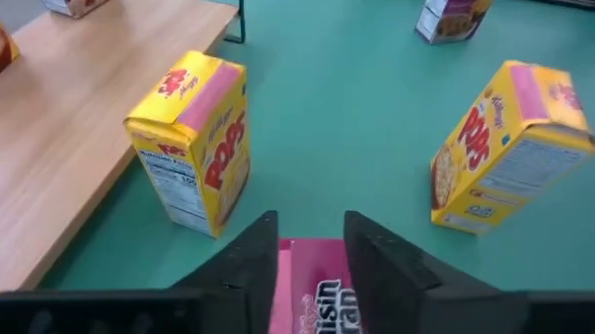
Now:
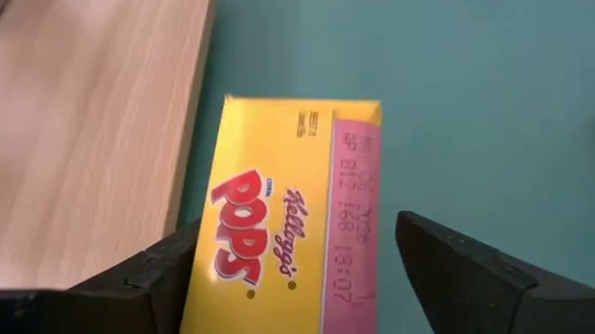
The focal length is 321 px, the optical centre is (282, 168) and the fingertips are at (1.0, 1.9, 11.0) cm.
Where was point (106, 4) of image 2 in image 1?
[153, 24]
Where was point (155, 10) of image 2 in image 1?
[182, 33]
